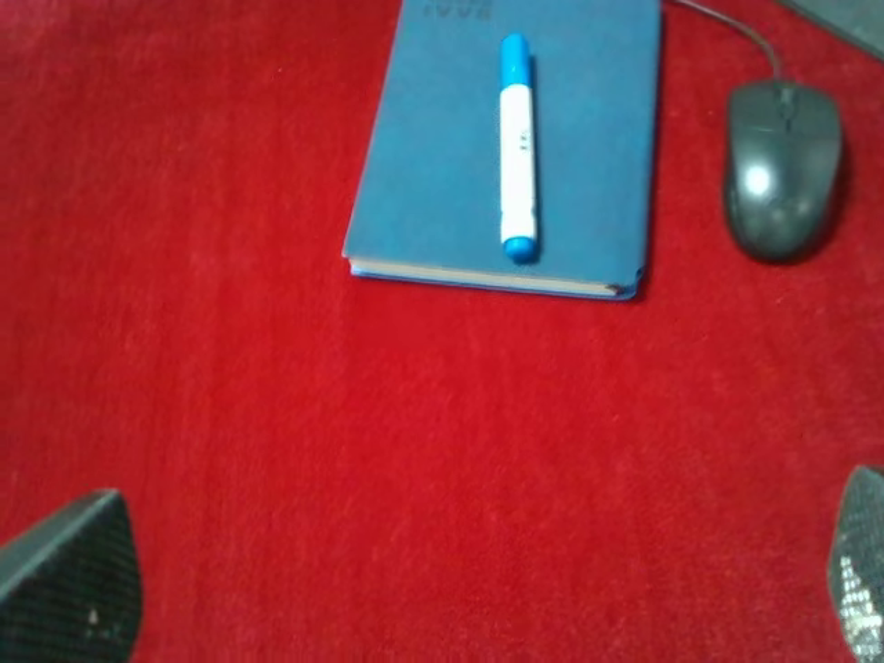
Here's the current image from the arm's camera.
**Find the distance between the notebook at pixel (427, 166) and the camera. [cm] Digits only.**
46.2

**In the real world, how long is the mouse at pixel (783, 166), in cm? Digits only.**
9.7

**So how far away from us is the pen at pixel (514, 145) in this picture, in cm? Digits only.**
44.6

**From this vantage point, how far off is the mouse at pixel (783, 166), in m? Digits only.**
0.422

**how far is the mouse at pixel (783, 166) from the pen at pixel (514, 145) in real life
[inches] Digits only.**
5.3

